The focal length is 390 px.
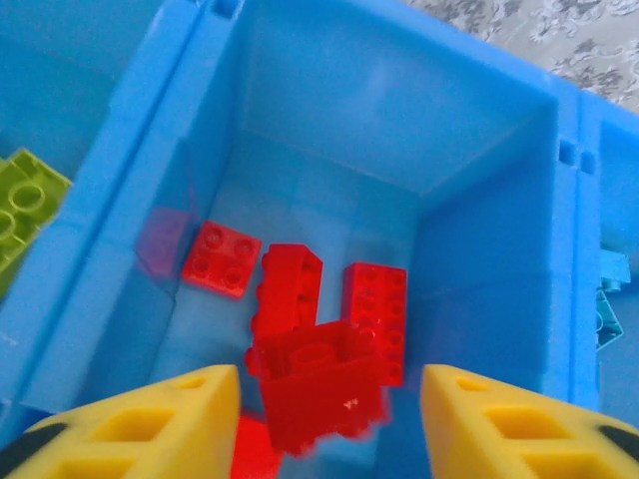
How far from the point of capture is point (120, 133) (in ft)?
0.356

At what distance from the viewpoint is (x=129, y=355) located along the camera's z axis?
0.133m

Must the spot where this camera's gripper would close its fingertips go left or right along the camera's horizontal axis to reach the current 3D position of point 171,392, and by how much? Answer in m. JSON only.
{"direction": "left", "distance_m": 0.031}

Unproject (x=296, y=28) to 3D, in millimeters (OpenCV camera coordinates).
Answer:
(-11, -85, 156)

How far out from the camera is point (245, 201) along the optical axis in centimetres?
22.8

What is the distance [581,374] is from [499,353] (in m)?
0.027

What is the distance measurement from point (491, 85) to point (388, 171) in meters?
0.087

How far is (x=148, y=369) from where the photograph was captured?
0.180 metres

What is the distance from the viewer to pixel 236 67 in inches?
6.36

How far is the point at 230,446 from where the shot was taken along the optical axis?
0.284 feet

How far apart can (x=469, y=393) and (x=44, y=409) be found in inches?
3.65

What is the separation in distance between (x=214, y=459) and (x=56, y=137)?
0.205 meters

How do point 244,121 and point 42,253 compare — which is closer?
point 42,253

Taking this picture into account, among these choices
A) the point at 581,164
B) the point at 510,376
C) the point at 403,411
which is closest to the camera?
the point at 510,376

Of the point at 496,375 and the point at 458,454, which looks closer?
the point at 458,454

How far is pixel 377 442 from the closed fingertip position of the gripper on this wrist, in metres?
0.144

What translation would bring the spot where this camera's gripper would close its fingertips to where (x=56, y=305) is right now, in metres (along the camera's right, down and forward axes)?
(-0.066, -0.019, 0.001)

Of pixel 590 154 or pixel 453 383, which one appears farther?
pixel 590 154

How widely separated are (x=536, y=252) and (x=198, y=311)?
16.1 centimetres

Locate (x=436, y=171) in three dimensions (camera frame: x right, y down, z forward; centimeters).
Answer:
(6.4, -4.0, 22.4)

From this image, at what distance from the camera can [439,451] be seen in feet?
0.261

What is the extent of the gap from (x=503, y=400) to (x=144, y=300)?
111 mm

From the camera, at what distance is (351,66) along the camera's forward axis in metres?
0.168

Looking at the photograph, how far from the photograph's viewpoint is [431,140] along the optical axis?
0.659ft

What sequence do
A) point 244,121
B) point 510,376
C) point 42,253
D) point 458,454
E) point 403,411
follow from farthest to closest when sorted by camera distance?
point 244,121 > point 403,411 > point 510,376 > point 42,253 > point 458,454

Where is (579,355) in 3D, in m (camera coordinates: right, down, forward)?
(0.087, 0.039, 0.132)

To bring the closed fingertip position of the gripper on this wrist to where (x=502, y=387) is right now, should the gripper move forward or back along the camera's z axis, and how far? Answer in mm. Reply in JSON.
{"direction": "back", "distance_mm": 17}
